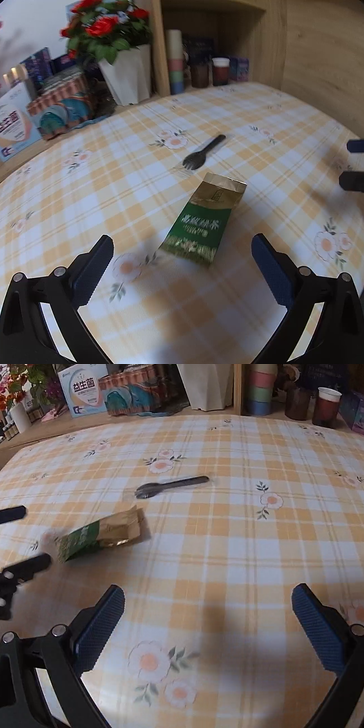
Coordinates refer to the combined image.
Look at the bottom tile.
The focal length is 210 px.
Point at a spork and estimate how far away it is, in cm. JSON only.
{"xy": [171, 486], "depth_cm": 28.3}
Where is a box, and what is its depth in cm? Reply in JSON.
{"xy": [83, 389], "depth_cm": 55.7}
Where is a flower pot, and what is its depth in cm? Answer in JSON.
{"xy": [205, 376], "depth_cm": 42.8}
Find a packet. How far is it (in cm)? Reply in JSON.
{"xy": [104, 535], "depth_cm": 22.2}
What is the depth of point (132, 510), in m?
0.252
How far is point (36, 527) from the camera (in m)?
0.251
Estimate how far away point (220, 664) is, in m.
0.150
